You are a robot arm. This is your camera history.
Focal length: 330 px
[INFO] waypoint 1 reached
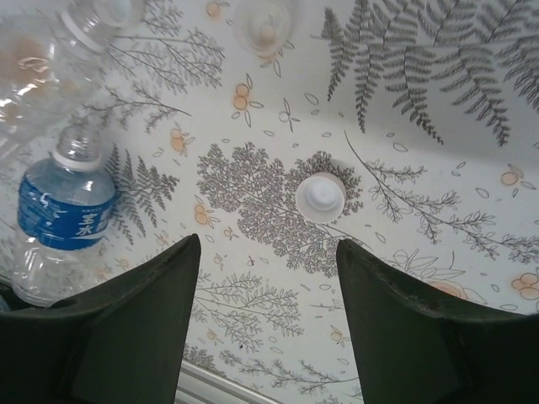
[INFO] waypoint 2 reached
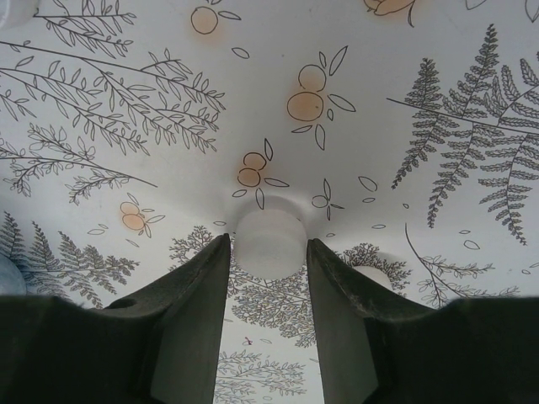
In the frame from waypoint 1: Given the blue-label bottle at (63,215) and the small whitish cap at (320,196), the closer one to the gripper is the small whitish cap.
